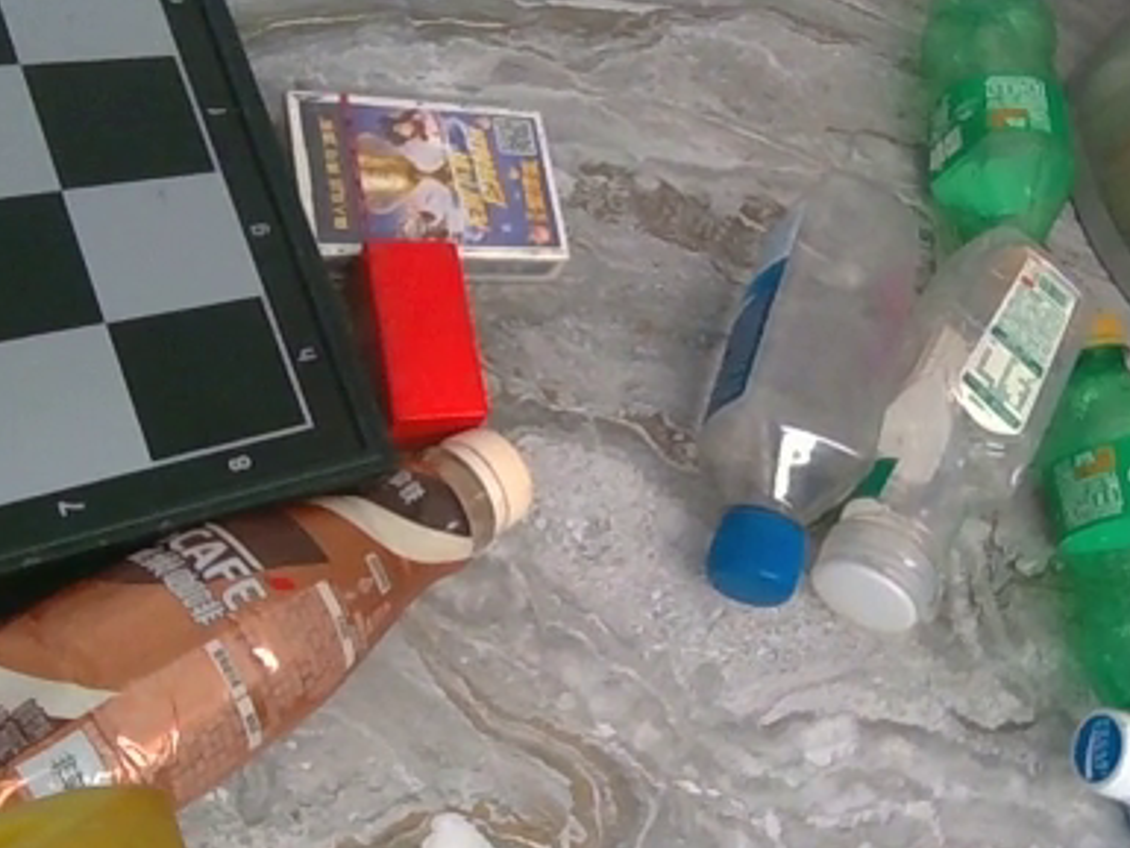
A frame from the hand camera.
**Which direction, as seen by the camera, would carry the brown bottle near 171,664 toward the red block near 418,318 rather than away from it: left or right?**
right

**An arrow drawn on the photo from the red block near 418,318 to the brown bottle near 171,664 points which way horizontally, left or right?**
left

